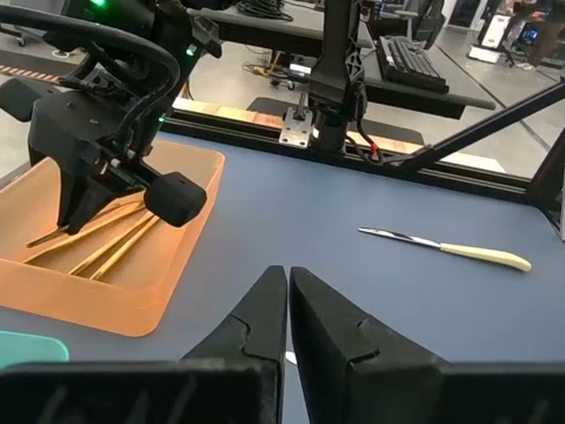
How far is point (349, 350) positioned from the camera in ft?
0.20

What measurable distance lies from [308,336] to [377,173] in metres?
0.60

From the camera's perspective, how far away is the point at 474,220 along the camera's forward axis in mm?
581

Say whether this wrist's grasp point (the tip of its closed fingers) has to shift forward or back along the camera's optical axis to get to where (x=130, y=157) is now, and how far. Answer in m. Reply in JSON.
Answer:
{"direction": "forward", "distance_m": 0.181}

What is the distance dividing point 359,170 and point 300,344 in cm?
58.5

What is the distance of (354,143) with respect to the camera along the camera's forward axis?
66.8 centimetres

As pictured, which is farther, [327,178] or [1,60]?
[1,60]

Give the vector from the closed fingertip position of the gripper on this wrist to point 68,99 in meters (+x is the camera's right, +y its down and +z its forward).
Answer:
(-0.151, -0.099, 0.145)

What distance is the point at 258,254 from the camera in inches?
16.94

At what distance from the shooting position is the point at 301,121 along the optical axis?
725 millimetres

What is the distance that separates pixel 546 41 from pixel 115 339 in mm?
5921

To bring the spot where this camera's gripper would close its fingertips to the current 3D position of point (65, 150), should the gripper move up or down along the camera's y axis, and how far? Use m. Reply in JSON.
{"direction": "up", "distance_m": 0.061}

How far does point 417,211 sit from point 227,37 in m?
0.67

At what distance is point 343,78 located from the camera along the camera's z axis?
572 millimetres

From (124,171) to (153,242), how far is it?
0.455ft

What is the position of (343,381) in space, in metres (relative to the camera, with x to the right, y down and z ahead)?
(0.010, 0.028, 0.063)

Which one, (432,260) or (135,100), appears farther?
(432,260)

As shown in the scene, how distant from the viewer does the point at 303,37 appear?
91.1 centimetres

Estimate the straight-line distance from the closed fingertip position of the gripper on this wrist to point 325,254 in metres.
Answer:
0.35

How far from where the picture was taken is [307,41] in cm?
91.4

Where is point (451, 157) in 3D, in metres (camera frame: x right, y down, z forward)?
(0.319, -0.104, 0.750)

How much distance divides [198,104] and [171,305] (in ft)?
1.73

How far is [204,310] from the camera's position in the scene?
35.1 cm

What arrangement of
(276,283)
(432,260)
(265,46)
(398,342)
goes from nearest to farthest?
(398,342) → (276,283) → (432,260) → (265,46)

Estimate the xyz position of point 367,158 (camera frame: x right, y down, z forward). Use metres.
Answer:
(0.142, -0.090, 0.657)

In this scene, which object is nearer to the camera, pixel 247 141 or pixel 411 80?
pixel 247 141

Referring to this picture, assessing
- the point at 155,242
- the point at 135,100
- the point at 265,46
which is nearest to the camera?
the point at 135,100
